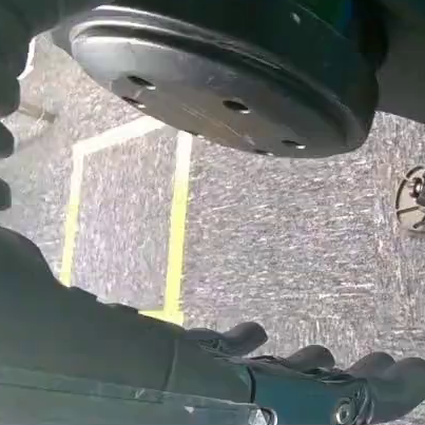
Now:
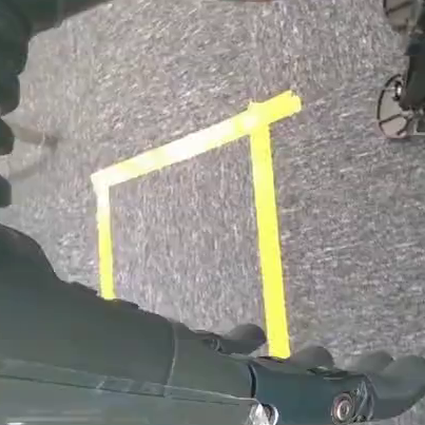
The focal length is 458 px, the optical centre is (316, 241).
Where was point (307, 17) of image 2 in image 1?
hidden
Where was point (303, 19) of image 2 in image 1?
hidden
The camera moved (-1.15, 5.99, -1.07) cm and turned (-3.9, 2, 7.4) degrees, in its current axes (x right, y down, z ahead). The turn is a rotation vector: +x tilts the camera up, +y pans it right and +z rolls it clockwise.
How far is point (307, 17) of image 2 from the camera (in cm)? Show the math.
In image 1: hidden, so can't triangulate
Depth by eye ≈ 70.0 cm
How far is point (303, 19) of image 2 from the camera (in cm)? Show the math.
In image 1: hidden, so can't triangulate
Depth by eye ≈ 70.4 cm
